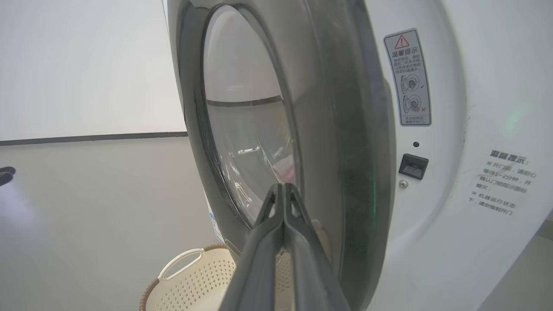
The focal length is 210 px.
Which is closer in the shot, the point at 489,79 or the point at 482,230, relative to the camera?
the point at 489,79

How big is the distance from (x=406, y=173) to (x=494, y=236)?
7.7cm

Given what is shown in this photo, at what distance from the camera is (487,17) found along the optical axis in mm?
118

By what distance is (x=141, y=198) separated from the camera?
0.876m

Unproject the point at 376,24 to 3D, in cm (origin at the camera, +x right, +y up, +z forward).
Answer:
(8.5, 10.8, 17.3)

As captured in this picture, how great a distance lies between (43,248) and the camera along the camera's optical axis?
572 millimetres

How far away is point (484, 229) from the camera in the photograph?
0.154 m

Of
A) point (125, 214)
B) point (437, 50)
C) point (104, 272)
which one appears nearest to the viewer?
point (437, 50)

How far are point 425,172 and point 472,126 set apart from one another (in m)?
0.057

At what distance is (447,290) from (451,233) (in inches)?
2.61

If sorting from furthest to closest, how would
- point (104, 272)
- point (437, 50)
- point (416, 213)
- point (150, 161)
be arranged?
point (150, 161), point (104, 272), point (416, 213), point (437, 50)

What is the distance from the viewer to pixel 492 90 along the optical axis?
0.420ft

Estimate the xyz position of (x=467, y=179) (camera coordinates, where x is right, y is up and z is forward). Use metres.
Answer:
(0.145, -0.020, 0.153)

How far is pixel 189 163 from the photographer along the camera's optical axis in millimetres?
1123

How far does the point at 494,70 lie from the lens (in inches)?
4.89

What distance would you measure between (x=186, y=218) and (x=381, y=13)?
811mm

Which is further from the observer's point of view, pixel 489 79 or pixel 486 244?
pixel 486 244

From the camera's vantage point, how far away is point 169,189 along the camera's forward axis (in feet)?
3.059

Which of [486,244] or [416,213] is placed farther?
[416,213]

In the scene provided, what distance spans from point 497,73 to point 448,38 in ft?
0.126

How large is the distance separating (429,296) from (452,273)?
0.043 m

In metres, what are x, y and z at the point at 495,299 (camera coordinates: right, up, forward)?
(0.187, -0.126, 0.164)

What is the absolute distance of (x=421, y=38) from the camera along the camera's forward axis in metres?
0.156
